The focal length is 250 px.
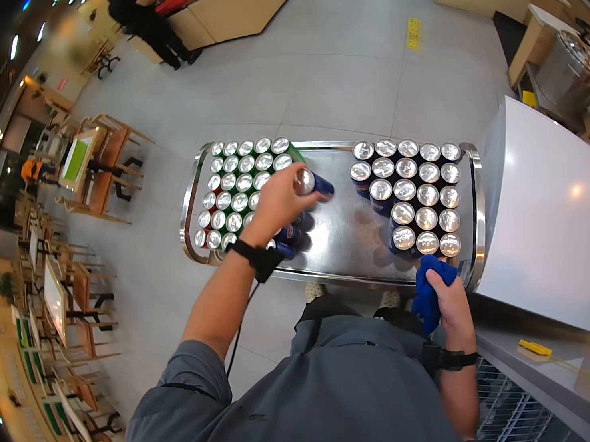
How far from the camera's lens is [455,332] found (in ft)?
1.08

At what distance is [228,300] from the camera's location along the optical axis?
36.6 centimetres

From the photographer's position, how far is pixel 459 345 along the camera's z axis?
12.47 inches

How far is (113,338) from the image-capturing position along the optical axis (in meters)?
2.19

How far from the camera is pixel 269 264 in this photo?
451 millimetres

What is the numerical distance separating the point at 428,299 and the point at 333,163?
527 mm

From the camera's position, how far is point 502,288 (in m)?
0.42

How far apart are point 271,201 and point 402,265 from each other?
43.2 centimetres

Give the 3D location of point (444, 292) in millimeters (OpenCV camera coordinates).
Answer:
(257, 123, 360)

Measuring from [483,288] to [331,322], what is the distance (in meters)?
0.39

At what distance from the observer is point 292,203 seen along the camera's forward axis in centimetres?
43.2

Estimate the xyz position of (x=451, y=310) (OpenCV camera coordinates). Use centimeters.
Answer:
(26.4, 15.2, 34.0)

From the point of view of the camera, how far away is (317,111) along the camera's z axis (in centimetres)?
168.6

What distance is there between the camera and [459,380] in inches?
11.28

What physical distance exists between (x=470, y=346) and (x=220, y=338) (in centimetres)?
42.4

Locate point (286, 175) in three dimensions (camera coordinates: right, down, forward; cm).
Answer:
(-1.6, -7.9, 42.6)

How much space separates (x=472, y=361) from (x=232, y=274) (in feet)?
1.45
